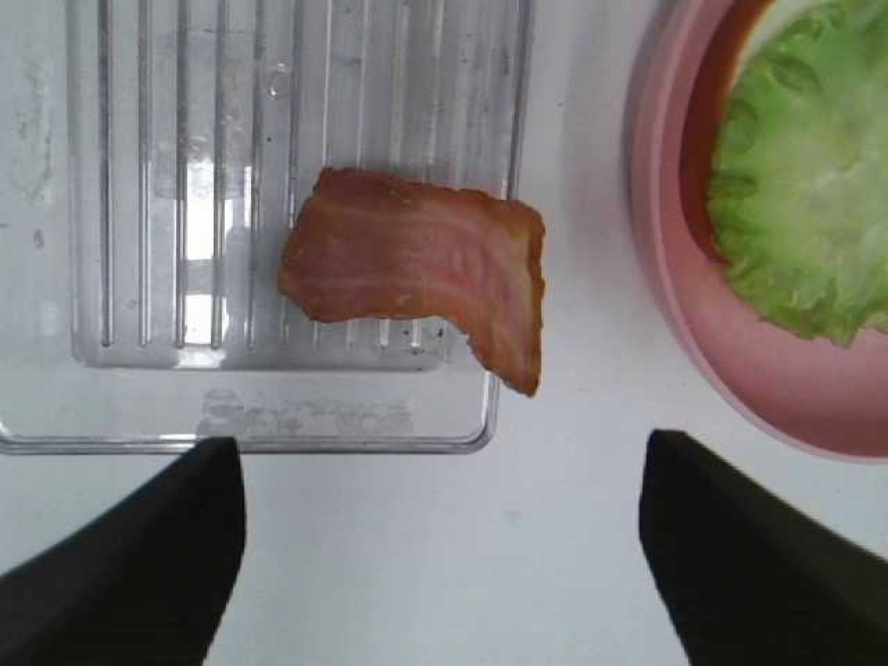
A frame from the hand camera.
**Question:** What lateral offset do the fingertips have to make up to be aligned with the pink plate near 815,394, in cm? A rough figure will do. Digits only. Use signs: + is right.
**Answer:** +14

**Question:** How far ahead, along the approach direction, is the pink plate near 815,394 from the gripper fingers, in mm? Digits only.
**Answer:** 128

